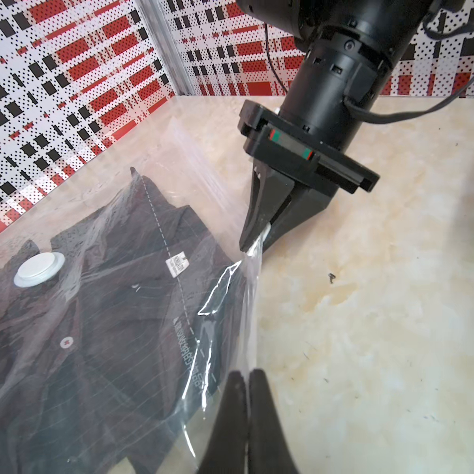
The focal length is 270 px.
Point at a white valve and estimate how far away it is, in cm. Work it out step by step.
Pixel: (40, 268)
Endpoints: (13, 280), (64, 257)
Size in pixels = sqrt((64 - 13)^2 + (280 - 257)^2) = 56 px
True size: about 6.6 cm
Distance from the camera = focal length * true size / size in pixels = 270 * 6.6 / 56 = 31.8 cm
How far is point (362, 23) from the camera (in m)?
0.152
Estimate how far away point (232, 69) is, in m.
0.631
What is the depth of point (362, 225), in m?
0.274
